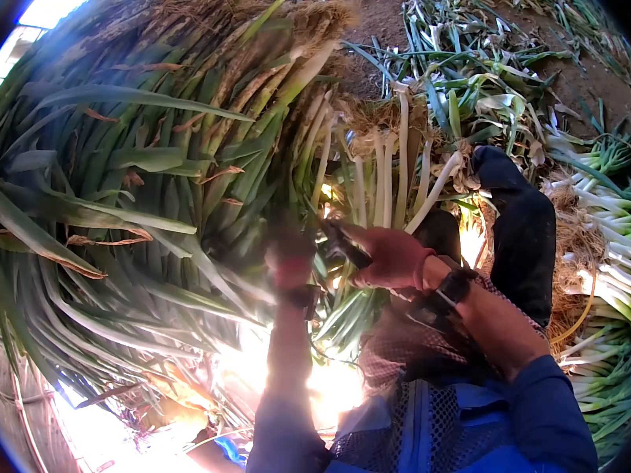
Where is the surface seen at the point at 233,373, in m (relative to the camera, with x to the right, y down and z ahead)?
(-0.496, 0.821, 1.224)

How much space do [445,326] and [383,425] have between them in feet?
0.519

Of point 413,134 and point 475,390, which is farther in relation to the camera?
point 413,134

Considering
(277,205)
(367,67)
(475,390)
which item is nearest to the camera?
(475,390)

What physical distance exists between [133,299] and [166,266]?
8.9 centimetres

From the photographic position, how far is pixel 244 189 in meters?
0.435

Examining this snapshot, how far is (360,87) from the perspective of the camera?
2.688 feet

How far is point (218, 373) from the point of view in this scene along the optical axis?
1.211m

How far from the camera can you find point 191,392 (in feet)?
3.697

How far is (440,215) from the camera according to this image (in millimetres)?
418

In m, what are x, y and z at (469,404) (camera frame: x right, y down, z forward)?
(0.182, 0.198, 0.188)

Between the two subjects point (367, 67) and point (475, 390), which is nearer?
point (475, 390)

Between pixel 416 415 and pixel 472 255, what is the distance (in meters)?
0.654

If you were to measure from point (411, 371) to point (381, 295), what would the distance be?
20.5 centimetres

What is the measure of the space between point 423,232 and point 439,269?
15.4cm

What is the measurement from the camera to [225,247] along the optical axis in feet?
1.503

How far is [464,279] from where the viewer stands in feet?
0.853

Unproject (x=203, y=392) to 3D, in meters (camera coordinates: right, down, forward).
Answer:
(-0.716, 0.989, 1.175)

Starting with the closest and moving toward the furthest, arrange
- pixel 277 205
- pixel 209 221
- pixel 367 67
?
pixel 209 221 → pixel 277 205 → pixel 367 67

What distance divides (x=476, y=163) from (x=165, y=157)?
2.411 feet

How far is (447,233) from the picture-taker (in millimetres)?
423

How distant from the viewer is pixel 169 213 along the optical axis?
331 millimetres

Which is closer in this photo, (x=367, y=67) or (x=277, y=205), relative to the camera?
(x=277, y=205)
